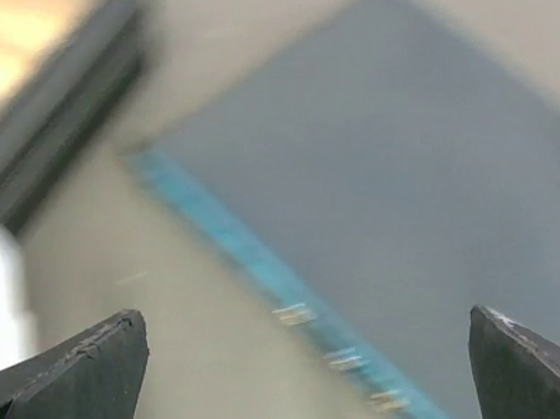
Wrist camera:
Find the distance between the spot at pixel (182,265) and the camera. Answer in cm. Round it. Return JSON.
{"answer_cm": 39}
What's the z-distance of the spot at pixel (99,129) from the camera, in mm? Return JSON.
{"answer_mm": 428}
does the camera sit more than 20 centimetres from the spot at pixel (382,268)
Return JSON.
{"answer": true}
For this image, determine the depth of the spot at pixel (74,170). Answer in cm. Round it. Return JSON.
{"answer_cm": 42}
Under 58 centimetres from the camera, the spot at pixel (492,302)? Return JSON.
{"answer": true}
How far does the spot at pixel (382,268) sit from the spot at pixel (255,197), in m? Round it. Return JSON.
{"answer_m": 0.10}
